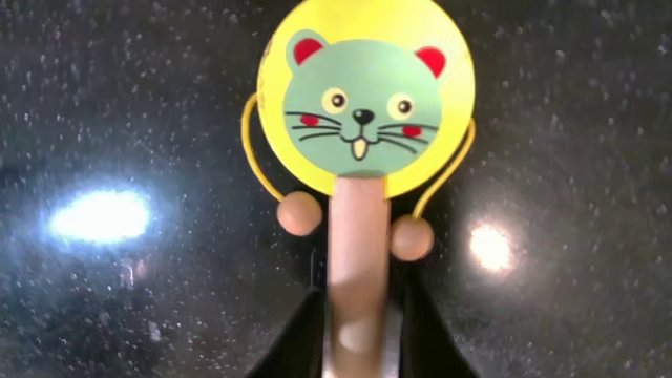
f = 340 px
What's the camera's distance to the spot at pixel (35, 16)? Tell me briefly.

About 0.090 m.

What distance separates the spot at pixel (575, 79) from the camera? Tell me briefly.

The depth is 0.079 m.

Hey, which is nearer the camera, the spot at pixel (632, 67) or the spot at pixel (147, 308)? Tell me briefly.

That would be the spot at pixel (632, 67).

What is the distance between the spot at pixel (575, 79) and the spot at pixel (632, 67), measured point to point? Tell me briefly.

I get 0.012 m.

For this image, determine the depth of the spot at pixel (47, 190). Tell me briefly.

Close to 0.103 m.

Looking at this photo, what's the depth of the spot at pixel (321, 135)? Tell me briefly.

Estimated at 0.075 m.

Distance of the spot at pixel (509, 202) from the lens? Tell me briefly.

0.088 m or so.

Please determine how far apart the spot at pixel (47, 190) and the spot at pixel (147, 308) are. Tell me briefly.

About 0.047 m, straight-line.

